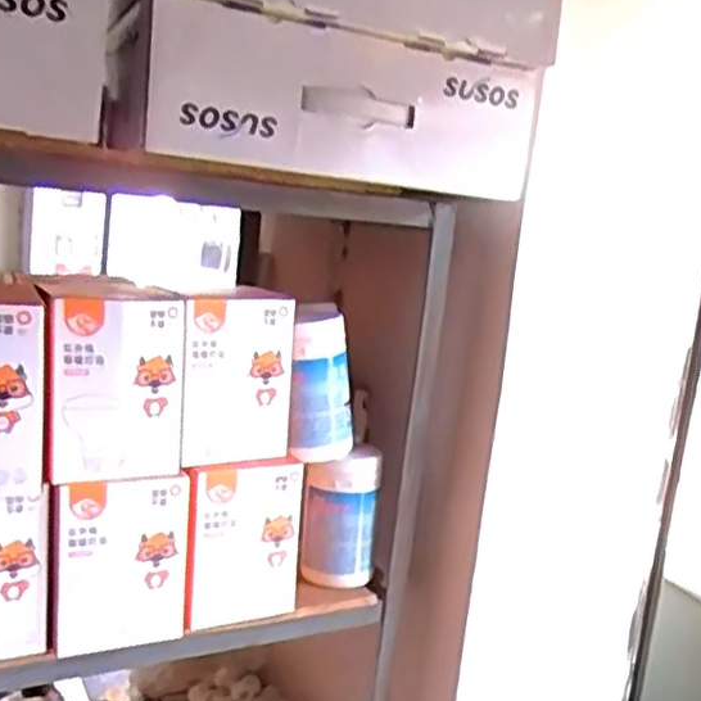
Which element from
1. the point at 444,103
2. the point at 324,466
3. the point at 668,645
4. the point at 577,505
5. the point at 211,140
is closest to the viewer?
the point at 211,140

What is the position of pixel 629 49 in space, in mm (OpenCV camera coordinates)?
(323, -348, 1000)

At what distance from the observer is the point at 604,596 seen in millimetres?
1126

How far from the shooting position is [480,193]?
0.886 meters

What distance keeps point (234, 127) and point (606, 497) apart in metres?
0.682

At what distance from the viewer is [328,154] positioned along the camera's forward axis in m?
0.784

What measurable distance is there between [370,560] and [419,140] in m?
0.504

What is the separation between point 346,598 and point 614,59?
697 mm

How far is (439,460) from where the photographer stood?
40.94 inches

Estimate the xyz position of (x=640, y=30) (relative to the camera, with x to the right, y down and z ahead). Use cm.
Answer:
(33.3, -36.8, 99.5)

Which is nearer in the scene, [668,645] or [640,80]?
[640,80]

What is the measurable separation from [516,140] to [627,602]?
0.646 m

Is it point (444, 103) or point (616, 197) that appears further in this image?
point (616, 197)

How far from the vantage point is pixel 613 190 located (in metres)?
1.020

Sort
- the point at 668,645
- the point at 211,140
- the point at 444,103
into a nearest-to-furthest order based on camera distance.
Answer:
1. the point at 211,140
2. the point at 444,103
3. the point at 668,645

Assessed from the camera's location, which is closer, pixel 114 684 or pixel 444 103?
pixel 444 103

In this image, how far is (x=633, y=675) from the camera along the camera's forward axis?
1146 mm

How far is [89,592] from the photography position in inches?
32.26

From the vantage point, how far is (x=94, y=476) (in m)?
0.816

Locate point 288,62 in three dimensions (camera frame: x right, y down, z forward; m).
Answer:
(-0.052, -0.243, 0.744)

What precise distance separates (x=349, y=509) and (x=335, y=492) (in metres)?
0.028

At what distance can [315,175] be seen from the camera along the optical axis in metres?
0.808

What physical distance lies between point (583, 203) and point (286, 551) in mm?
515
